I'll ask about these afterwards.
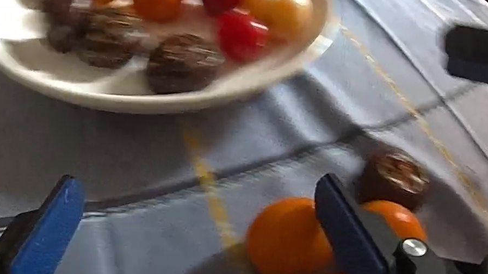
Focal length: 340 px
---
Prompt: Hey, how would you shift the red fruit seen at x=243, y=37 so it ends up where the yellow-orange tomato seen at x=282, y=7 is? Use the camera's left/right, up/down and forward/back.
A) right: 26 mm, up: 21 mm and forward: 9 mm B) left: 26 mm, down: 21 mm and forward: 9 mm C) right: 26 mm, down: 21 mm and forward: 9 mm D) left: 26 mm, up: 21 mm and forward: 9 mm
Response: A

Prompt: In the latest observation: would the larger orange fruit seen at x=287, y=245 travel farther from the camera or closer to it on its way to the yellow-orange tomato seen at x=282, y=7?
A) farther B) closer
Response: A

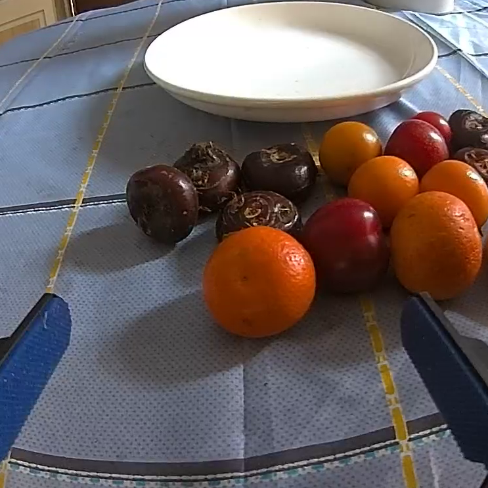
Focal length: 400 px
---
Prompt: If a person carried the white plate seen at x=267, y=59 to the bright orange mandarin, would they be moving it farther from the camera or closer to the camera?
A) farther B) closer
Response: B

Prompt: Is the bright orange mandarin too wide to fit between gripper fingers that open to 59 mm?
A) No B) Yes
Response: A

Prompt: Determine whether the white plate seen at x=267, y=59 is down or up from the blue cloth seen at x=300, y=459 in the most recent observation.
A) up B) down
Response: A

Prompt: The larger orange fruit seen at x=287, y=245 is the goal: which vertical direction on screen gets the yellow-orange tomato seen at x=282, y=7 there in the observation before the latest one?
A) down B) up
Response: A

